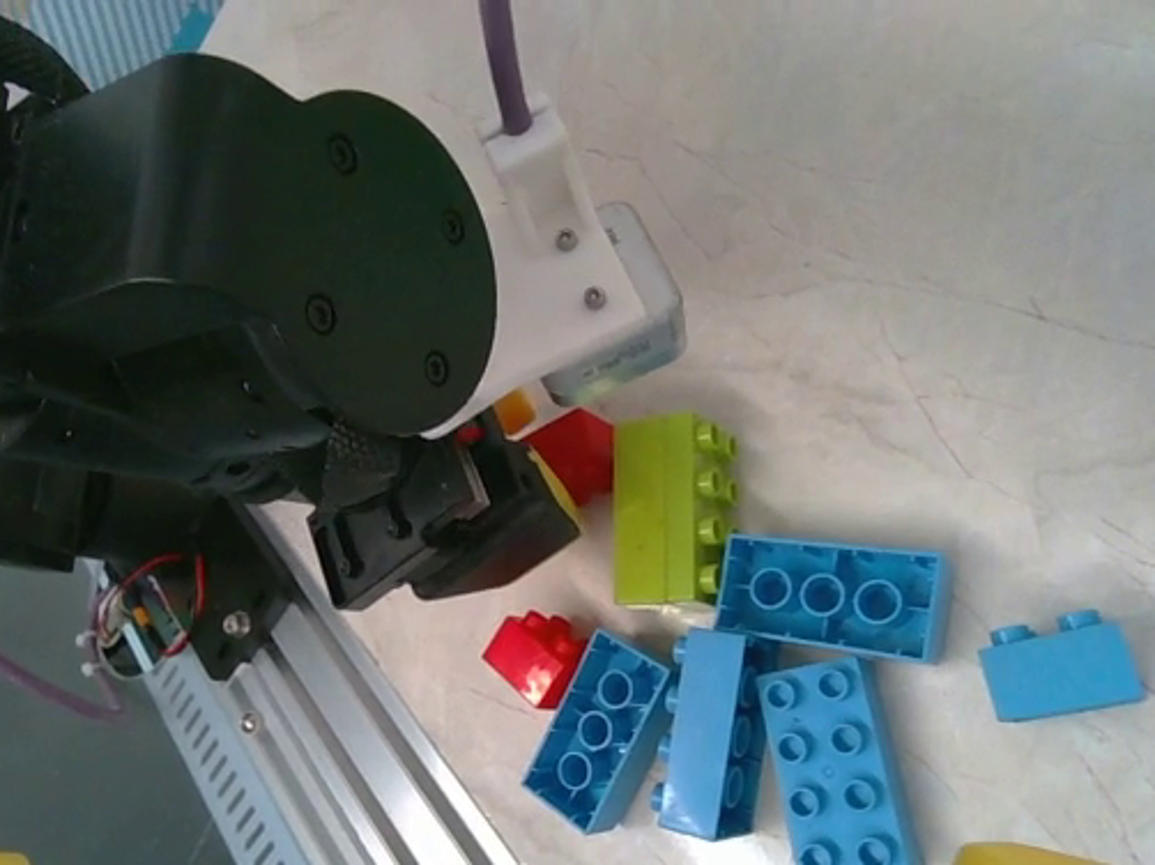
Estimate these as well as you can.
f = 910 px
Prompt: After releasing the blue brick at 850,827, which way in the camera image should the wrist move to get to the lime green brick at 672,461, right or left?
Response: Left

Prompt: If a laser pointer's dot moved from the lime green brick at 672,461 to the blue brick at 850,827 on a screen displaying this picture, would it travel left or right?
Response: Right

